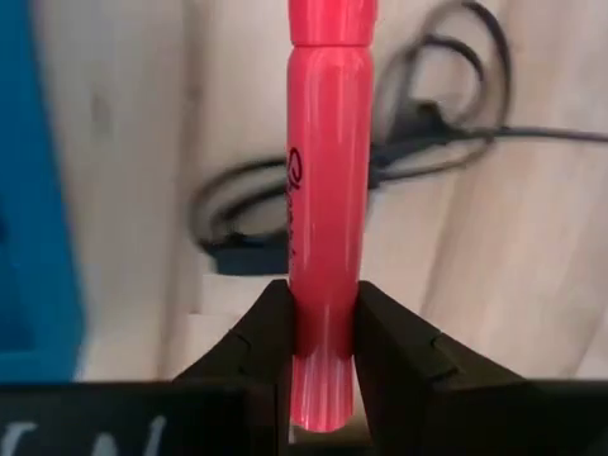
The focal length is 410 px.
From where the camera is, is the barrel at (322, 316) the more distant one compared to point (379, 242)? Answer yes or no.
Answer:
no
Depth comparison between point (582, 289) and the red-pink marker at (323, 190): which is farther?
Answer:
point (582, 289)
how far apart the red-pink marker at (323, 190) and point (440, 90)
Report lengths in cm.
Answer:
15.7 centimeters
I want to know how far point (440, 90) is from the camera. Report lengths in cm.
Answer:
21.1 centimeters
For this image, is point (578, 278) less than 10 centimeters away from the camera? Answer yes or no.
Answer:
no
